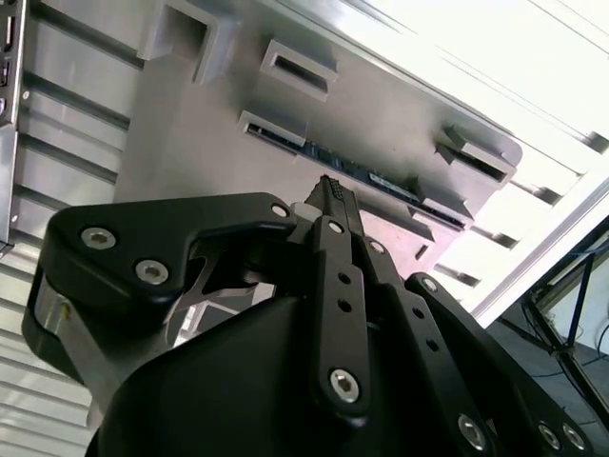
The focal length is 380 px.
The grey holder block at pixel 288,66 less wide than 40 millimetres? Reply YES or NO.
YES.
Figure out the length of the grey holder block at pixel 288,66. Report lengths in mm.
Measured along its longest side, the grey holder block at pixel 288,66 is about 36 millimetres.
